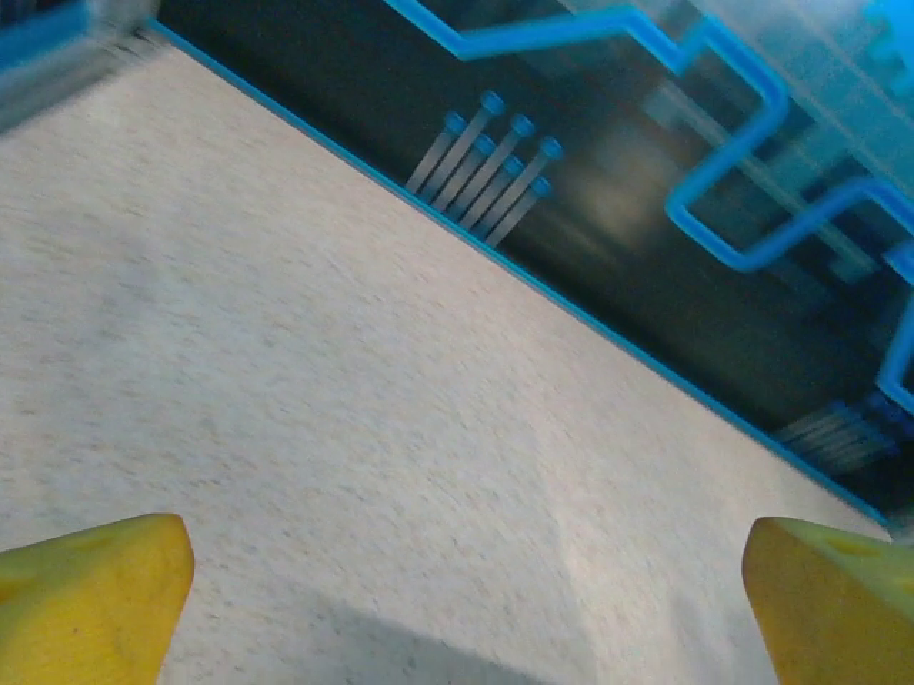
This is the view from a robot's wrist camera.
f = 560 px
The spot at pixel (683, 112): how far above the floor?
22.7 cm
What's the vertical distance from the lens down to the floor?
34.3 cm
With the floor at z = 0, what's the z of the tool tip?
26.4 cm
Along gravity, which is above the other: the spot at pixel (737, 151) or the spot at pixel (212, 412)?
the spot at pixel (737, 151)
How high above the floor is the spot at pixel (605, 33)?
23.3 cm
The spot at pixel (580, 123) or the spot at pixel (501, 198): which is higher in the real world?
the spot at pixel (580, 123)
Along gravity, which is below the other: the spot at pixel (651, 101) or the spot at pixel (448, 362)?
the spot at pixel (448, 362)
